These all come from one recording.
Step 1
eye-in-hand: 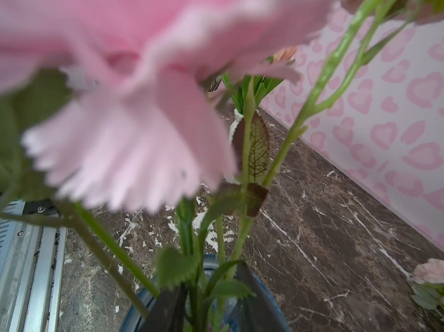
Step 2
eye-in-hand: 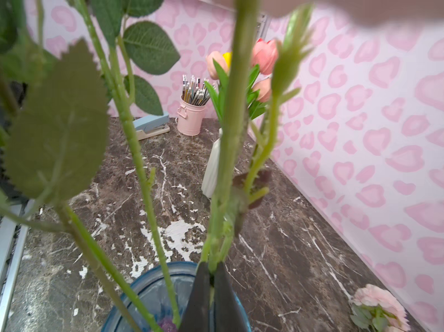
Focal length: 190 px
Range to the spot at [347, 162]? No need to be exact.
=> 559 mm
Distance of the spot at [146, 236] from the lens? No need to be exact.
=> 380 mm
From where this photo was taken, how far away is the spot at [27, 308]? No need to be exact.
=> 251 mm
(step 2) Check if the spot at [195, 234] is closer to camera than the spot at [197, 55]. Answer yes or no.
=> Yes
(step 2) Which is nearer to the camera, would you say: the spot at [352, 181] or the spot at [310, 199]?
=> The spot at [352, 181]
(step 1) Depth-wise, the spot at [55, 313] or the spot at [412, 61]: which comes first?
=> The spot at [55, 313]
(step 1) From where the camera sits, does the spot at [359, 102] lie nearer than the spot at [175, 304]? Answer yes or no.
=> No
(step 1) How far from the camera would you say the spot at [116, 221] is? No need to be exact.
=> 380 mm
